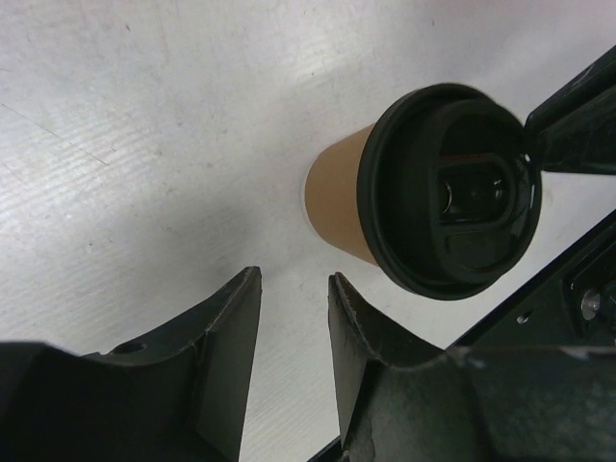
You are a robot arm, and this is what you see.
[request] How much farther from the viewer is the surface at <191, 277> than the cup @ <340, 196>? Tell me briefly.
[reply] Taking the cup @ <340, 196> as the reference, the surface at <191, 277> is farther away by 35 mm.
[request] the camera and the surface at <560, 22> less than 200 mm apart?
[reply] No.
[request] How far do you reckon the surface at <61, 132> is from the cup @ <340, 196>? Tell me briefly.
[reply] The direct distance between the surface at <61, 132> and the cup @ <340, 196> works out to 132 mm.
